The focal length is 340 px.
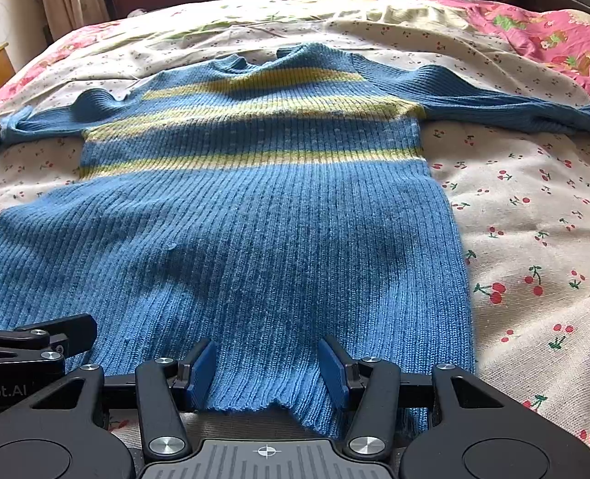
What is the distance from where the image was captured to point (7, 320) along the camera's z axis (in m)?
0.159

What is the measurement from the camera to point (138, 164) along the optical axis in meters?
0.289

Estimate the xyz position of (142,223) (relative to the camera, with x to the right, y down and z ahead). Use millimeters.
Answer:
(-100, -11, 209)

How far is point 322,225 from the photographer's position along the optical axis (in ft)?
0.649

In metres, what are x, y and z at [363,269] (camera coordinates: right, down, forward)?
(0.038, 0.016, 0.184)

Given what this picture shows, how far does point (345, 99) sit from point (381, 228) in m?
0.176

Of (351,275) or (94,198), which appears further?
(94,198)

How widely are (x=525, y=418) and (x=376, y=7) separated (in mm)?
837

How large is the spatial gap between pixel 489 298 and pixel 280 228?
0.400 feet

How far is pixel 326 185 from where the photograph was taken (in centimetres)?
22.3

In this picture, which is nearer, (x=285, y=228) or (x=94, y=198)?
(x=285, y=228)

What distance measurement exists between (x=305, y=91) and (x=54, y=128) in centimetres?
32.0

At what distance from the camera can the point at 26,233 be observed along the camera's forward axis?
19.8 cm

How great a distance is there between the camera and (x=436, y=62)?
0.411 metres

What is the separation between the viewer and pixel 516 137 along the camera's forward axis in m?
0.275

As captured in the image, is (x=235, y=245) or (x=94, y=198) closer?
(x=235, y=245)

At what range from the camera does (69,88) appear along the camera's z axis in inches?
17.88

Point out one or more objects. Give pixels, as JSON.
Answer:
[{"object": "pink quilt", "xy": [565, 39]}]
